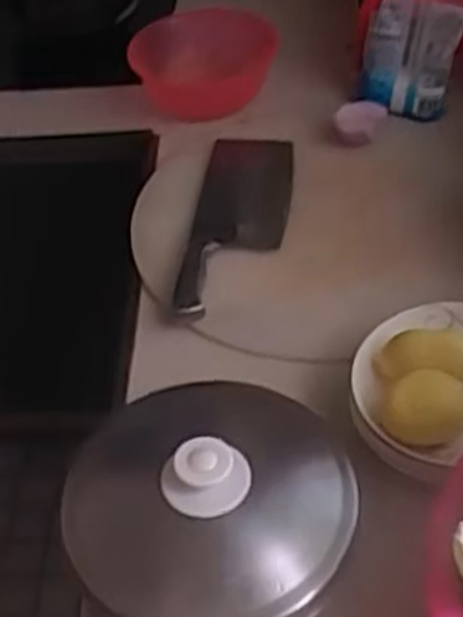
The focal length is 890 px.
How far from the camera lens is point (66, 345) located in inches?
65.66

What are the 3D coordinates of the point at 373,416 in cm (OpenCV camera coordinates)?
(11.7, 9.0, 74.4)

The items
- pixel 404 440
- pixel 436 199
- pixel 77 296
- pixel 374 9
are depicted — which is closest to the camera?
pixel 404 440

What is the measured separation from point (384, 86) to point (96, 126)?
35.9 cm

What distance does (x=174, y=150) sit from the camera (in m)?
1.05

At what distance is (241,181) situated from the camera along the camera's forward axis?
0.98 metres

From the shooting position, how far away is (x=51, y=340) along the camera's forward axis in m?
1.66

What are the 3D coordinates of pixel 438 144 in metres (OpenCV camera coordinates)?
(0.232, -0.183, 1.013)

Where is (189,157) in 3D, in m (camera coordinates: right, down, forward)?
(-0.049, -0.176, 1.042)

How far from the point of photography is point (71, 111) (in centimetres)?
115.3

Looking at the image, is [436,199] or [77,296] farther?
[77,296]

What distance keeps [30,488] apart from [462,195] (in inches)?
37.96

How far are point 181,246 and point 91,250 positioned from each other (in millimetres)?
512

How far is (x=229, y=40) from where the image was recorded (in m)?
1.13

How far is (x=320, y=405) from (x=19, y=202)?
665mm

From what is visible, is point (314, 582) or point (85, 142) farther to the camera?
point (85, 142)

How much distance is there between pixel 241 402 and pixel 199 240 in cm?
22.7

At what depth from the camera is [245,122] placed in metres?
1.10

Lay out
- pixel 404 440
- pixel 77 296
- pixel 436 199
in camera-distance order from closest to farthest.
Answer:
pixel 404 440
pixel 436 199
pixel 77 296

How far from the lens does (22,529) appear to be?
1543 mm

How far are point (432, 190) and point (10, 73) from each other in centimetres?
70.6

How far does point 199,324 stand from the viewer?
886mm

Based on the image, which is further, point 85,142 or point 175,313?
point 85,142
